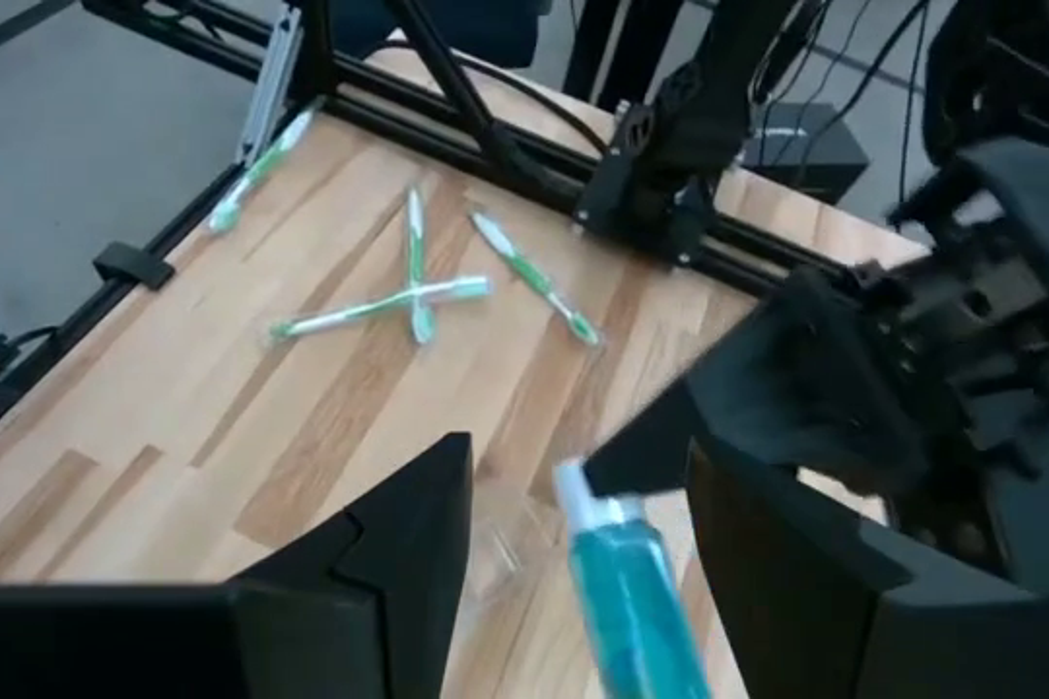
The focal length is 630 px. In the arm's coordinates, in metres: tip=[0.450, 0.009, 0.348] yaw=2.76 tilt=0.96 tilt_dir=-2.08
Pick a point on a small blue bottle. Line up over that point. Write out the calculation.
Small blue bottle: pixel (640, 632)
Going straight down, the gripper lands at: (434, 684)
Error right in the image ≈ 0.031 m
Error up in the image ≈ -0.016 m (as if seen from straight overhead; perspective puts the point's pixel above the landing spot)
Image right, in the arm's axes = (cos(yaw), sin(yaw)) = (cos(2.76), sin(2.76)) = (-0.928, 0.372)
Image up, in the arm's axes = (-sin(yaw), cos(yaw)) = (-0.372, -0.928)
Move = error right × image right + error up × image up = 0.031 × (-0.928, 0.372) + (-0.016) × (-0.372, -0.928) = (-0.023, 0.026) m
Target = tip + move = (0.450, 0.009) + (-0.023, 0.026) = (0.427, 0.035) m
Length of the move = √((-0.023)² + 0.026²) = 0.035 m
Lined up to begin with (within 0.02 m)? 0.035 ≥ 0.02, so no
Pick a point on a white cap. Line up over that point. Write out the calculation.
White cap: pixel (591, 513)
Going straight down, the gripper lands at: (434, 684)
Error right in the image ≈ 0.019 m
Error up in the image ≈ 0.012 m
Image right, in the arm's axes = (cos(yaw), sin(yaw)) = (cos(2.76), sin(2.76)) = (-0.928, 0.372)
Image up, in the arm's axes = (-sin(yaw), cos(yaw)) = (-0.372, -0.928)
Move = error right × image right + error up × image up = 0.019 × (-0.928, 0.372) + 0.012 × (-0.372, -0.928) = (-0.022, -0.004) m
Target = tip + move = (0.450, 0.009) + (-0.022, -0.004) = (0.428, 0.005) m
Length of the move = √((-0.022)² + (-0.004)²) = 0.022 m
Lined up to begin with (within 0.02 m)? 0.022 ≥ 0.02, so no
